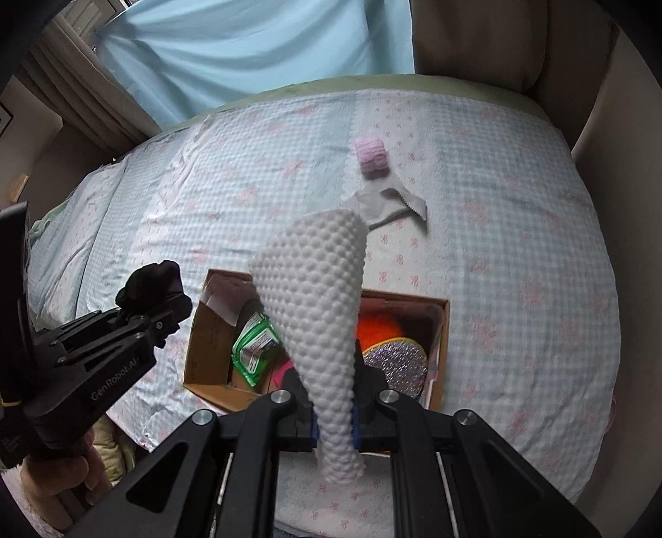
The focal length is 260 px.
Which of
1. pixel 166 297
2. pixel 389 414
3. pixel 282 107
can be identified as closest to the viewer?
pixel 389 414

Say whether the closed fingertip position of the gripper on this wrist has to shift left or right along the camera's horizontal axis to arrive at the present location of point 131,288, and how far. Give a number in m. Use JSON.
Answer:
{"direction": "left", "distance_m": 0.137}

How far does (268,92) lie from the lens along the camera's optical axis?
2.022 feet

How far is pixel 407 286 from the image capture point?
0.36 m

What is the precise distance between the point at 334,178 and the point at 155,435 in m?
0.65

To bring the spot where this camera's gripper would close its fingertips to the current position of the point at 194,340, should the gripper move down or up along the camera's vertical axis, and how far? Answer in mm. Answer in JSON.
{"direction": "down", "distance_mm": 44}

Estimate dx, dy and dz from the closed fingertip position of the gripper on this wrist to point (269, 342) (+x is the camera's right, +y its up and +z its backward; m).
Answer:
(-0.085, -0.047, -0.211)

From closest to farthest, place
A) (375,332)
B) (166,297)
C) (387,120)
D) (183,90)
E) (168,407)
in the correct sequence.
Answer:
(166,297), (375,332), (168,407), (387,120), (183,90)

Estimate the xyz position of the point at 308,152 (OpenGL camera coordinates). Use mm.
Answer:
(-45, 272, -483)

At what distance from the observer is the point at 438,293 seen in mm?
343

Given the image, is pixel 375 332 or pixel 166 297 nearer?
pixel 166 297

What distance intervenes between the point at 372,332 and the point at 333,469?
0.695 ft

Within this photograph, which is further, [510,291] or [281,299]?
[510,291]

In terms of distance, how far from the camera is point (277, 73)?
2.403 ft

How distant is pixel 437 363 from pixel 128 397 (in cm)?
64.8

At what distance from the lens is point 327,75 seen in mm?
734

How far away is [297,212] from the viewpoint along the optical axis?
44.3 centimetres

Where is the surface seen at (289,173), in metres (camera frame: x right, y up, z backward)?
(-0.082, 0.220, -0.475)

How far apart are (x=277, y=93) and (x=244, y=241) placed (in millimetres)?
513

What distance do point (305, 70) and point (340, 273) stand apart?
1.03 meters

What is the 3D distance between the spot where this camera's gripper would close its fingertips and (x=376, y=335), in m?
0.16

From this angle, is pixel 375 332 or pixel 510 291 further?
pixel 510 291

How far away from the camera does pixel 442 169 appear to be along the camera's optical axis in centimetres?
39.8

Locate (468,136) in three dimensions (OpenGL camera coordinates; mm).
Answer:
(286, 301, -405)

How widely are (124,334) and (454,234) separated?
415 mm

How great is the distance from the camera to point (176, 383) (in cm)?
39.6

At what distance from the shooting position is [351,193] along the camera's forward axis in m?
0.43
